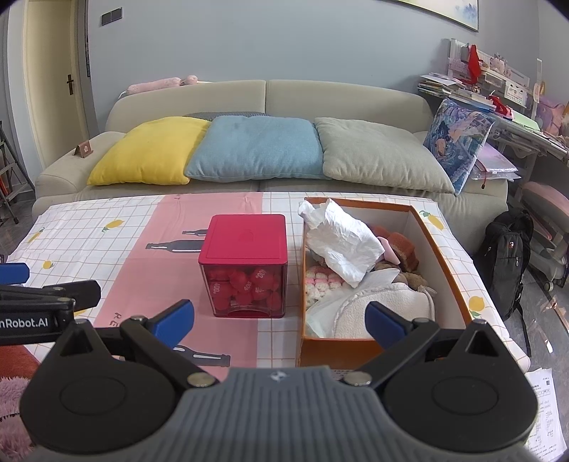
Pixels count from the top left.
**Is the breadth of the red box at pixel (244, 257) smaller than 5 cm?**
no

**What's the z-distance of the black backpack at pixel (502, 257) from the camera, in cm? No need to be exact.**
72 cm

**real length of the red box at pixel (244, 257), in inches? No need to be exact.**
7 in

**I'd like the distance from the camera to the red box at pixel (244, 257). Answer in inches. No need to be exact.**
14 in

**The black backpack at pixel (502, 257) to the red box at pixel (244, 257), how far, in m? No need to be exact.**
0.94 m

